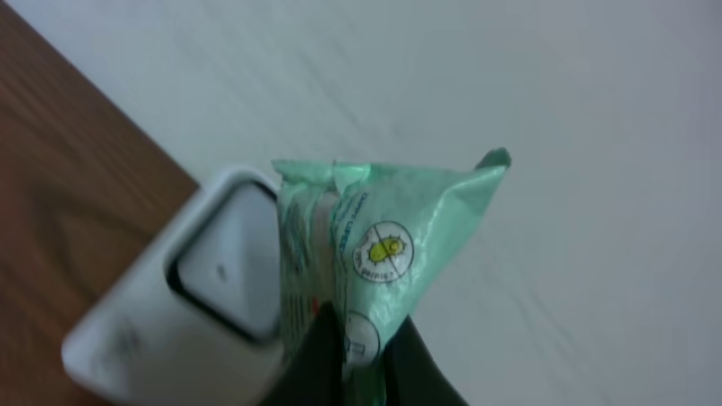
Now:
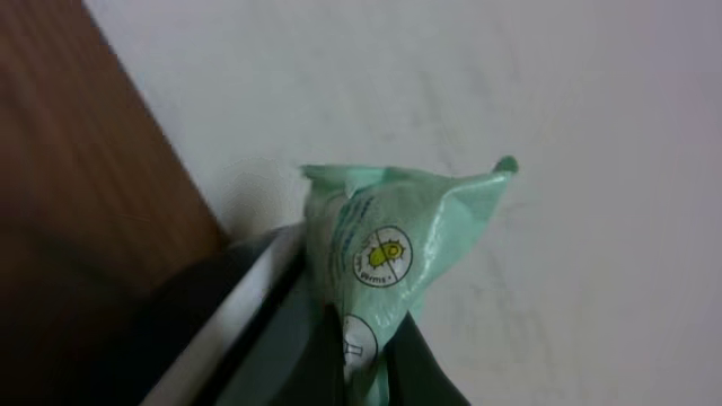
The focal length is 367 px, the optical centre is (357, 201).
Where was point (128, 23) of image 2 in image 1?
[117, 96]
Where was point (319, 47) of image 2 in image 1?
[230, 71]
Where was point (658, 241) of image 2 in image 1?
[496, 123]
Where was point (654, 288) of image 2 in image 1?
[511, 157]
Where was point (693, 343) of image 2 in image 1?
[559, 189]
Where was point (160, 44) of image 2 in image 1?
[140, 102]
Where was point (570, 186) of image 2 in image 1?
[419, 105]
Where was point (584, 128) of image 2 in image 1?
[409, 63]
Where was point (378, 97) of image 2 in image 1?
[277, 89]
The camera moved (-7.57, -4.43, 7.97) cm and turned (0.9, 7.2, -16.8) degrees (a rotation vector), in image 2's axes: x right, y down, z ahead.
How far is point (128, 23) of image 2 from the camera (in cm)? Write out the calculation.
In image 1: (117, 96)
Lens distortion: small
Corrected for the turn = (117, 96) rotated by (-0.9, -7.2, 16.8) degrees = (93, 16)
Parallax in x = 93 - 128 = -35 px
Pixels from centre = 93 - 357 = -264 px
Depth = (focal length * move right - pixels from centre * move ahead) / parallax = (367 * (-7.57) - (-264) * 7.97) / (-35) = (-2778.19 - (-2104.08)) / (-35) = -674.11 / (-35) = 19.3 cm
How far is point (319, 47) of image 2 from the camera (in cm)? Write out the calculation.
In image 1: (230, 71)
Lens distortion: small
Corrected for the turn = (230, 71) rotated by (-0.9, -7.2, 16.8) degrees = (222, 32)
Parallax in x = 222 - 319 = -97 px
Pixels from centre = 222 - 357 = -135 px
Depth = (focal length * move right - pixels from centre * move ahead) / parallax = (367 * (-7.57) - (-135) * 7.97) / (-97) = (-2778.19 - (-1075.95)) / (-97) = -1702.24 / (-97) = 17.5 cm
